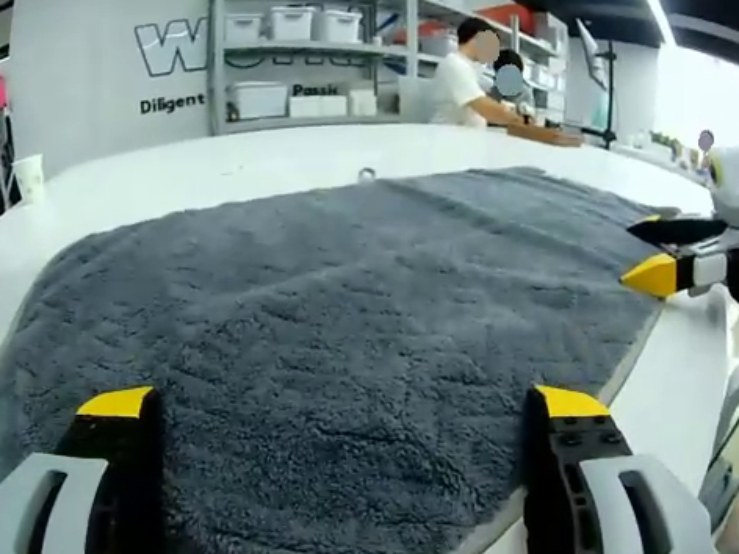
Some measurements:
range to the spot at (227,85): 2120 millimetres
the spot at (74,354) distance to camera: 114 millimetres
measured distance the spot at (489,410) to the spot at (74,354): 194 millimetres
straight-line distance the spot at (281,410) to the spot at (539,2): 5536 millimetres
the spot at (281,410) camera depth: 114 millimetres
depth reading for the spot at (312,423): 111 millimetres
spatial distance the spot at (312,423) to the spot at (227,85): 2758 millimetres
